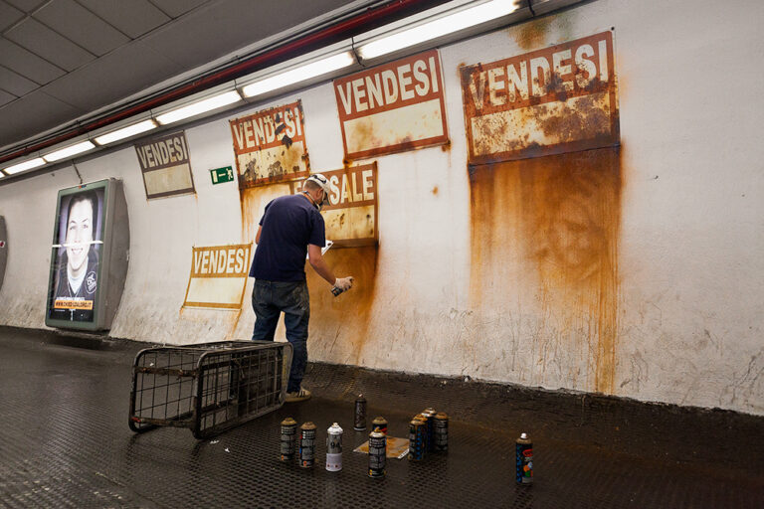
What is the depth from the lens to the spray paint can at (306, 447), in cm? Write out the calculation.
Edge pixels: (308, 421), (305, 468)
Physical size parallel to the image plane ≈ 22.4 cm
Size in pixels = √((308 − 305)² + (468 − 421)²) = 47 px
Focal length ≈ 430 px
Distance from the camera = focal length × physical size / size in pixels = 430 × 22.4 / 47 = 204.9 cm
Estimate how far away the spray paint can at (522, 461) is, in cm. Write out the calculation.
Edge pixels: (523, 432), (523, 484)
Physical size parallel to the image plane ≈ 23.3 cm
Size in pixels = 484 − 432 = 52 px
Distance from the camera = focal length × physical size / size in pixels = 430 × 23.3 / 52 = 192.7 cm
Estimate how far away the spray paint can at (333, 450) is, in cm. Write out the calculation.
Edge pixels: (335, 422), (333, 472)
Physical size parallel to the image plane ≈ 23.9 cm
Size in pixels = √((335 − 333)² + (472 − 422)²) = 50 px
Distance from the camera = focal length × physical size / size in pixels = 430 × 23.9 / 50 = 205.5 cm
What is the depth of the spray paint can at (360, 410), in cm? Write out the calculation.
Edge pixels: (360, 394), (360, 431)
Physical size parallel to the image plane ≈ 23.0 cm
Size in pixels = 431 − 394 = 37 px
Distance from the camera = focal length × physical size / size in pixels = 430 × 23.0 / 37 = 267.3 cm
